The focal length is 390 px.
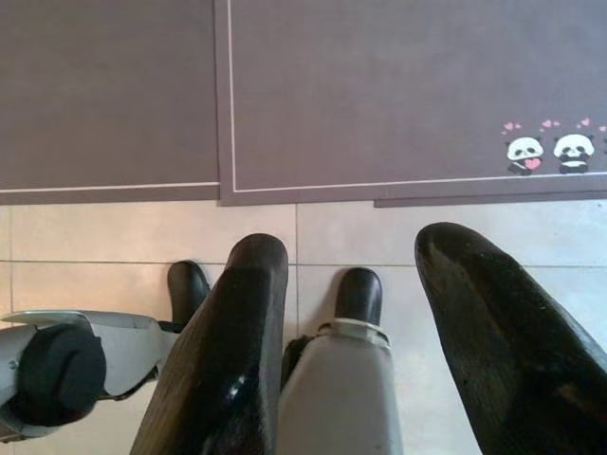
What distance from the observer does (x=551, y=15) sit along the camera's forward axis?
1.901ft

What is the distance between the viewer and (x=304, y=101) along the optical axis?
25.19 inches

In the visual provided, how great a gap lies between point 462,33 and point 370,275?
41.3 centimetres

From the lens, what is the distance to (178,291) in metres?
0.686

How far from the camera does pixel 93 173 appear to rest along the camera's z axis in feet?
2.370

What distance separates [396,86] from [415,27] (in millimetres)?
100

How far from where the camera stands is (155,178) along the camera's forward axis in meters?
0.701

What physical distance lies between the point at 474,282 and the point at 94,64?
2.702 feet

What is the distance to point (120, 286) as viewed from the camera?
72.8 centimetres

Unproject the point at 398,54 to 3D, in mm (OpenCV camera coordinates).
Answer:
(153, -272, 617)

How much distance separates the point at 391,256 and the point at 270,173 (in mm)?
247

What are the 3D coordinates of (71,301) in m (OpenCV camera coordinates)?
(-0.453, 0.154, 0.747)

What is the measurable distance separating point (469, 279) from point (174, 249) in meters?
0.685

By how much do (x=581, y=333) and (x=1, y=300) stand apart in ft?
3.198

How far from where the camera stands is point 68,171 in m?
0.732

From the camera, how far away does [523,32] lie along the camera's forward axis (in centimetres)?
58.6

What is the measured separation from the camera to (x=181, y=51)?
676mm

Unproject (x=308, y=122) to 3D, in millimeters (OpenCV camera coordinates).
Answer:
(8, -167, 641)
